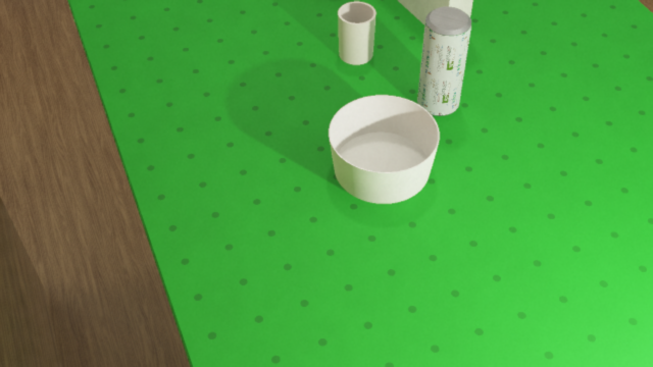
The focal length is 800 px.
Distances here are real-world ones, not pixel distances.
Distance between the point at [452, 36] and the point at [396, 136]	0.142 metres
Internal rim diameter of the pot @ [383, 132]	0.123 metres
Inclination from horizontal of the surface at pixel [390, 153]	0 deg
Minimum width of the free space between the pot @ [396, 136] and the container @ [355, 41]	0.126 metres
